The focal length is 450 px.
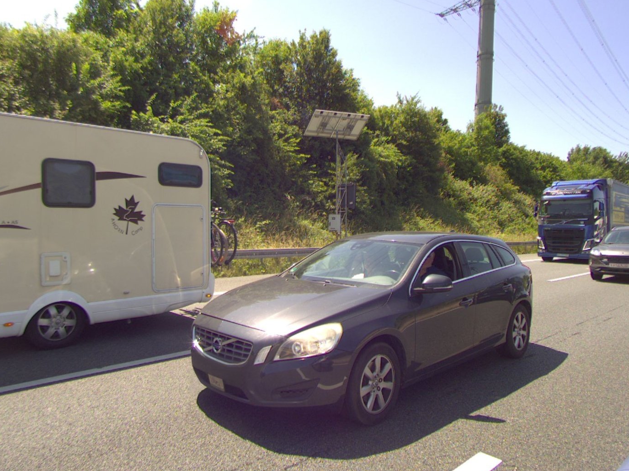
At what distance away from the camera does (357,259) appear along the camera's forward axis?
5715 mm

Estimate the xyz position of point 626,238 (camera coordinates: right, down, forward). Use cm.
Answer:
(1020, 7, 1567)

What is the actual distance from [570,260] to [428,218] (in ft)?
32.3

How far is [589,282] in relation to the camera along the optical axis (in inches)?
523

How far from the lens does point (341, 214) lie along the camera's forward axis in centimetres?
2496

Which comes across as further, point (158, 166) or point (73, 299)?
point (158, 166)

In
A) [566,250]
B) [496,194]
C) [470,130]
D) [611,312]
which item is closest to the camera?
[611,312]

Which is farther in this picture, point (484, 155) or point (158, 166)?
point (484, 155)

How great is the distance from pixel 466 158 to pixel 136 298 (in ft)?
143

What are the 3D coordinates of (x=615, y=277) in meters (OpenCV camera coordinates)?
(9.54, 1.27, 15.17)

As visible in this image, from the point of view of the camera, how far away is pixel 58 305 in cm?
530

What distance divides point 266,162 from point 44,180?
18561 mm

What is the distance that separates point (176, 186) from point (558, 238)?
2111 centimetres

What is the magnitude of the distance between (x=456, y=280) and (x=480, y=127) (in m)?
50.2

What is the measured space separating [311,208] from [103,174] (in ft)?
60.7

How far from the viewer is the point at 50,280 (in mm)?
5274

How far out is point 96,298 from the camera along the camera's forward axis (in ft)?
18.5

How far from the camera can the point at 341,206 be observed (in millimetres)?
21125

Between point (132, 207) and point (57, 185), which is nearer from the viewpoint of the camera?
point (57, 185)

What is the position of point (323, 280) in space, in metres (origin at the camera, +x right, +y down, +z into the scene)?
(0.08, 0.40, 4.16)

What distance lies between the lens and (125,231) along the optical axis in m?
5.96

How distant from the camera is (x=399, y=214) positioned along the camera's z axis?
29730mm

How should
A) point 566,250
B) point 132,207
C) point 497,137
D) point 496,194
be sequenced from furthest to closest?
point 497,137 > point 496,194 > point 566,250 > point 132,207
